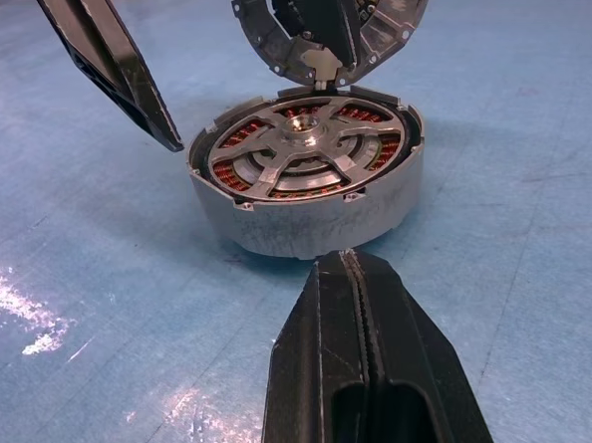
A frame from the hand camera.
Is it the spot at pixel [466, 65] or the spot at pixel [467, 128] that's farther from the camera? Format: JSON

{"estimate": "spot at pixel [466, 65]"}

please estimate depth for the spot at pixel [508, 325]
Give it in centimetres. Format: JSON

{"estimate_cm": 12.1}

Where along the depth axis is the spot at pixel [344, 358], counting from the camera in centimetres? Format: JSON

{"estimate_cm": 6.3}

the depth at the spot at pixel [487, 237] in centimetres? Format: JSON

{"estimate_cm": 14.9}

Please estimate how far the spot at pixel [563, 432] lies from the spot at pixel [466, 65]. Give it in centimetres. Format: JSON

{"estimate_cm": 23.3}

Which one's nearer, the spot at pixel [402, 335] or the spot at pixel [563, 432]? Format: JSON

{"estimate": "spot at pixel [402, 335]"}

